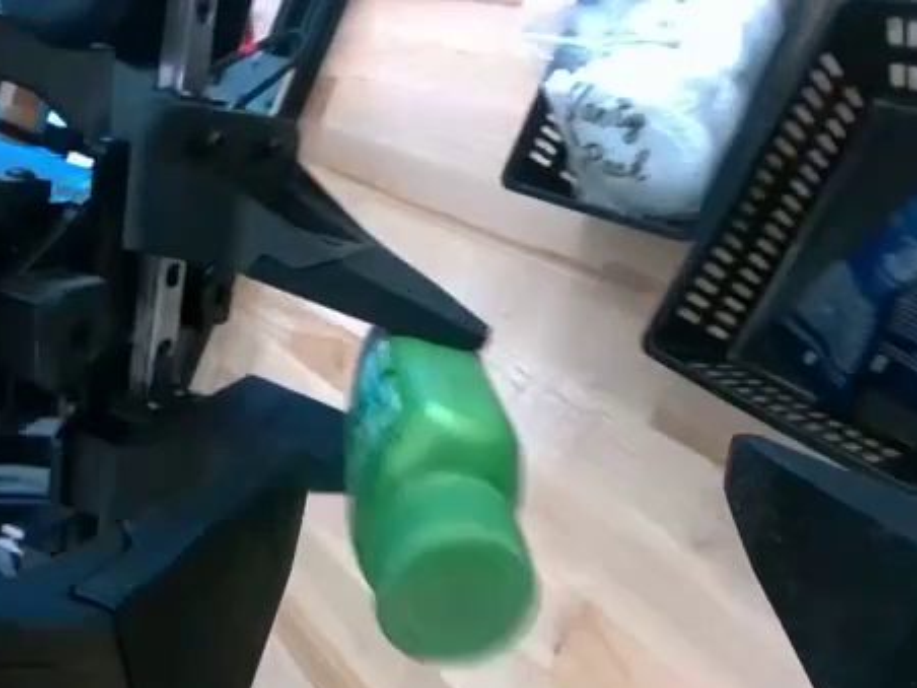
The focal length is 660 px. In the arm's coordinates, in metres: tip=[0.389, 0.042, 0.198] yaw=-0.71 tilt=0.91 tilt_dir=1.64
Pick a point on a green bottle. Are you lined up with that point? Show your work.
Green bottle: pixel (443, 557)
Spot straight below the gripper: (533, 475)
Gap right in the picture ≈ 0.002 m
Gap up in the picture ≈ -0.013 m
Picture right, in the arm's axes = (cos(yaw), sin(yaw)) = (cos(-0.71), sin(-0.71)) = (0.758, -0.652)
Picture up, in the arm's axes = (-sin(yaw), cos(yaw)) = (0.652, 0.758)
Move = gap right * picture right + gap up * picture up = 0.002 * (0.758, -0.652) + (-0.013) * (0.652, 0.758) = (-0.007, -0.011) m
Goal = tip + move = (0.389, 0.042) + (-0.007, -0.011) = (0.382, 0.031) m
Length of the move = sqrt((-0.007)^2 + (-0.011)^2) = 0.013 m
Lined up (within 0.02 m)? 0.013 < 0.02, so yes
